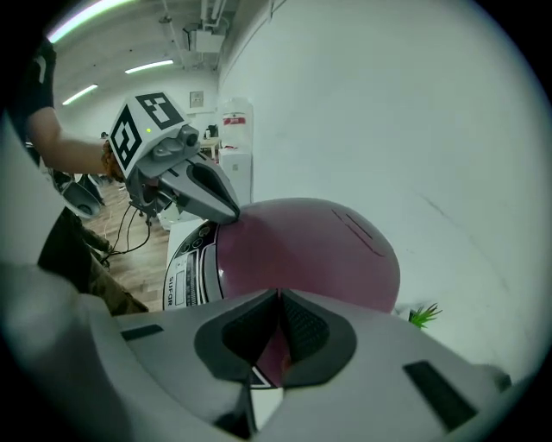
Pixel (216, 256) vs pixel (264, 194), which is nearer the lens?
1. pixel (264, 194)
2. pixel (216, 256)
2
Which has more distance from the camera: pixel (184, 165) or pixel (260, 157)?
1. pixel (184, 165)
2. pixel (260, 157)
2
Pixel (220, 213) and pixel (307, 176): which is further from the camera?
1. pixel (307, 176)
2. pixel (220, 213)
1
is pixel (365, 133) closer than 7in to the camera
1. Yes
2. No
2
